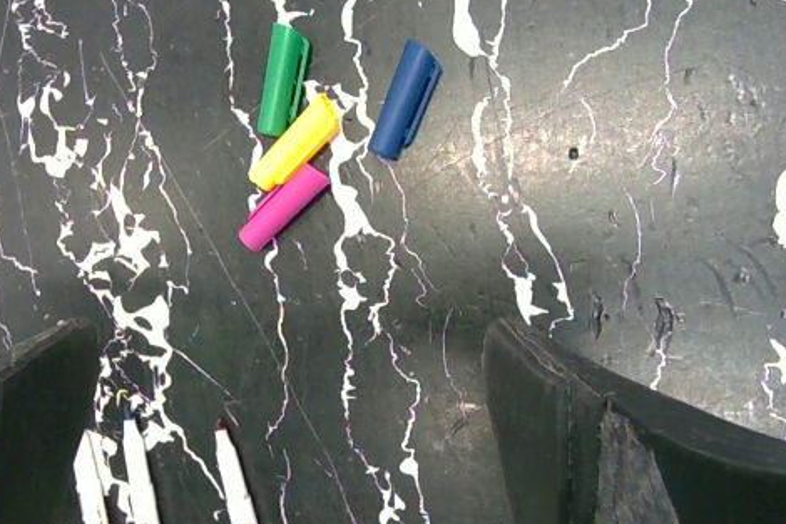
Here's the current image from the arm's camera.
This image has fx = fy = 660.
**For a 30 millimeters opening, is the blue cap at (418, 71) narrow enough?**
yes

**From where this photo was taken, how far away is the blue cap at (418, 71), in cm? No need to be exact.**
Looks like 23 centimeters.

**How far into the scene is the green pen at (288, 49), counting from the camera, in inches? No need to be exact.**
The green pen at (288, 49) sits about 10 inches away.

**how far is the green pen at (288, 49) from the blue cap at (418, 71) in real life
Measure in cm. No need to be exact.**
Straight line: 5 centimeters.

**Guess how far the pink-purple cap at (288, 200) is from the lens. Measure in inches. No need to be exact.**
Looks like 10 inches.

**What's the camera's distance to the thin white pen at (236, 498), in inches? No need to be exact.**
About 11 inches.

